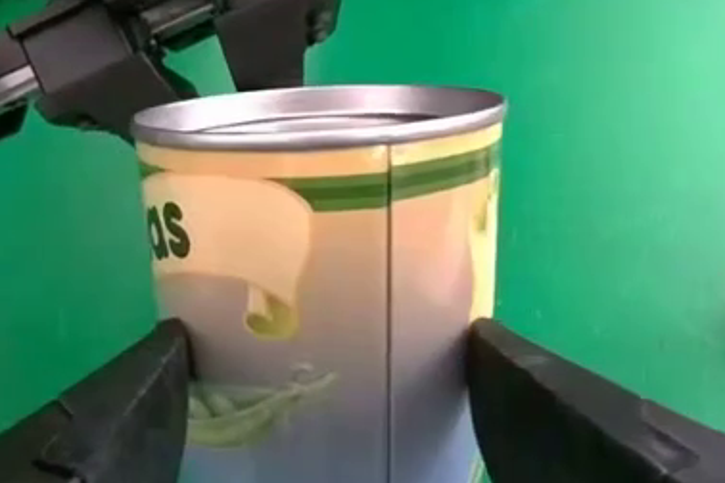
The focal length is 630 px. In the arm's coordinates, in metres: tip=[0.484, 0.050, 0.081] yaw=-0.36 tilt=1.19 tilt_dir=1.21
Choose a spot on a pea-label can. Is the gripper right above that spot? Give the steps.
Pea-label can: pixel (327, 330)
Where the gripper would land: (344, 354)
Gap right in the picture ≈ -0.004 m
Gap up in the picture ≈ -0.011 m (measured in the arm's xy plane; from this camera angle, the point appears above the landing spot)
Picture right, in the arm's axes = (cos(yaw), sin(yaw)) = (cos(-0.36), sin(-0.36)) = (0.936, -0.352)
Picture up, in the arm's axes = (-sin(yaw), cos(yaw)) = (0.352, 0.936)
Move = gap right · picture right + gap up · picture up = -0.004 · (0.936, -0.352) + (-0.011) · (0.352, 0.936) = (-0.008, -0.009) m
Goal = tip + move = (0.484, 0.050) + (-0.008, -0.009) = (0.476, 0.041) m
Distance to move = √((-0.008)² + (-0.009)²) = 0.012 m
Lined up (within 0.02 m)? 0.012 < 0.02, so yes
